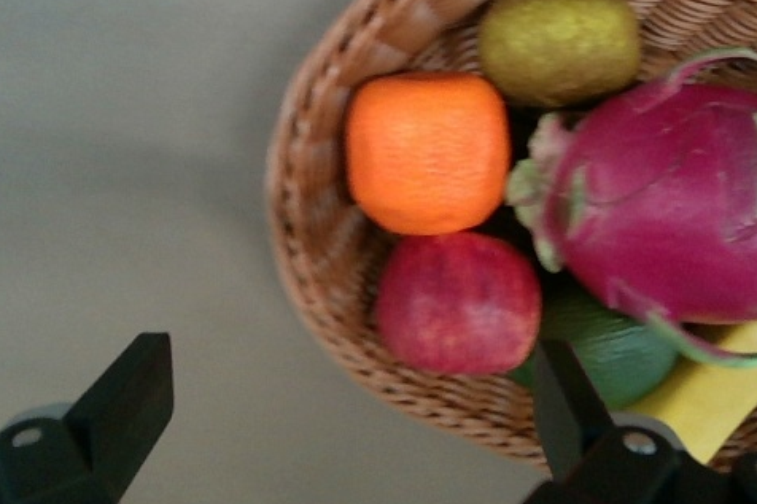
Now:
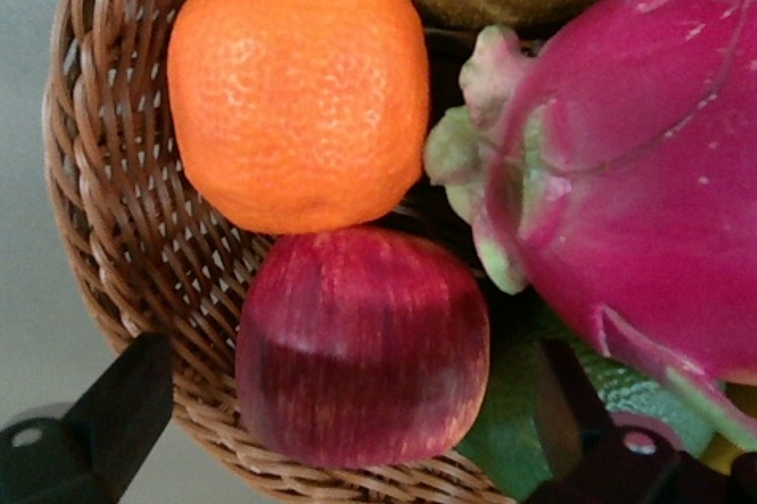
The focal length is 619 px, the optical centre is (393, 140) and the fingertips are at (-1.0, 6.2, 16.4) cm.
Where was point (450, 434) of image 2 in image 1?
[519, 355]
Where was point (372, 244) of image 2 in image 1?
[474, 242]
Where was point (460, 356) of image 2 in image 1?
[526, 310]
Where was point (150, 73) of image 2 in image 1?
[334, 128]
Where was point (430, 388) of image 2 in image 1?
[509, 328]
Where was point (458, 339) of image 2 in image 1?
[524, 300]
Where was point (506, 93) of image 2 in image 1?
[557, 153]
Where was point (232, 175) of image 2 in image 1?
[401, 201]
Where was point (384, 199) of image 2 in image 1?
[482, 214]
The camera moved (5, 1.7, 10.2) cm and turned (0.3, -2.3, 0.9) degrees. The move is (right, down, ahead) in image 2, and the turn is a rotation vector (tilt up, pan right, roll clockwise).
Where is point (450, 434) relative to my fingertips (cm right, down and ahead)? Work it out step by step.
Match in image 1: (519, 355)
Lens distortion: small
Without the rotation = (519, 355) rotated by (-0.3, 2.3, -0.9) degrees = (549, 358)
Shift in x = 549 - 450 = 99 px
Pixels from centre = 549 - 393 = 156 px
Depth = (focal length × move right - pixels from centre × move ahead) / shift = (619 × 5 - 156 × 10.2) / 99 = (3095 - 1591.2) / 99 = 1503.8 / 99 = 15.2 cm
Right of the camera = (x - centre x) × depth / focal length = (450 - 393) × 15.2 / 619 = 1.4 cm
Down from the camera = (y - centre y) × depth / focal length = (434 - 140) × 15.2 / 619 = 7.2 cm
Offset = (right, down, depth) - fingertips = (1.4, 7.2, 15.2) - (-1.0, 6.2, 16.4) = (2.4, 1.0, -1.2) cm
Would the fingertips close on that exact spot? maybe
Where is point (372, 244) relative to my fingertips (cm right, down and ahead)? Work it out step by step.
Match in image 1: (474, 242)
Lens distortion: small
Without the rotation = (474, 242) rotated by (-0.3, 2.3, -0.9) degrees = (501, 244)
Shift in x = 501 - 372 = 129 px
Pixels from centre = 501 - 393 = 108 px
Depth = (focal length × move right - pixels from centre × move ahead) / shift = (619 × 5 - 108 × 10.2) / 129 = (3095 - 1101.6) / 129 = 1993.4 / 129 = 15.5 cm
Right of the camera = (x - centre x) × depth / focal length = (372 - 393) × 15.5 / 619 = -0.5 cm
Down from the camera = (y - centre y) × depth / focal length = (244 - 140) × 15.5 / 619 = 2.6 cm
Offset = (right, down, depth) - fingertips = (-0.5, 2.6, 15.5) - (-1.0, 6.2, 16.4) = (0.5, -3.6, -0.9) cm
Would the fingertips close on that exact spot? no
